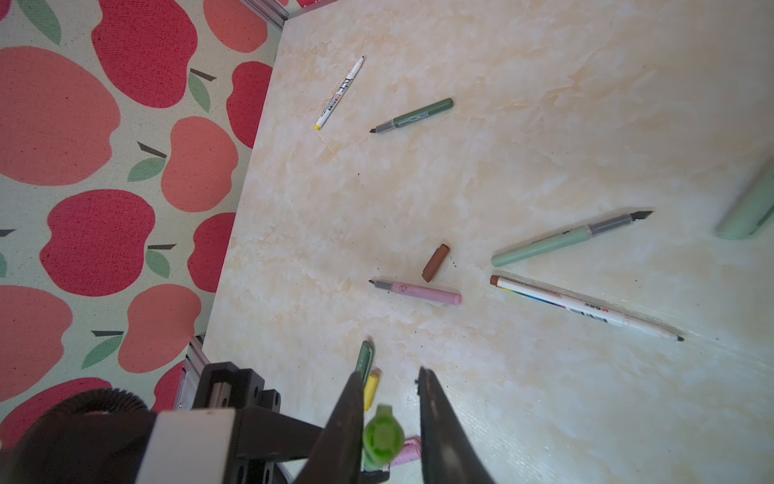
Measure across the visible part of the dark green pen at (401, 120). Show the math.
Actual size: about 11.9 cm
Edge pixels: (371, 132), (453, 101)
Size in pixels = sqrt((453 - 371)^2 + (132 - 101)^2) = 88 px
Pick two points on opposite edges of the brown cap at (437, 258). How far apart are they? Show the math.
Actual size: about 4.2 cm
Edge pixels: (424, 279), (446, 245)
Size in pixels = sqrt((446 - 424)^2 + (279 - 245)^2) = 40 px
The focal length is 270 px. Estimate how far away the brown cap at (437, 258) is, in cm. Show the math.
Depth = focal length * actual size / size in pixels = 270 * 4.2 / 40 = 28.4 cm
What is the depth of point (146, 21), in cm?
47.6
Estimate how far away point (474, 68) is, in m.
0.311
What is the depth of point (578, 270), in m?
0.229
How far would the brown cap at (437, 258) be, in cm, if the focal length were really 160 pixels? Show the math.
Depth = focal length * actual size / size in pixels = 160 * 4.2 / 40 = 16.8 cm
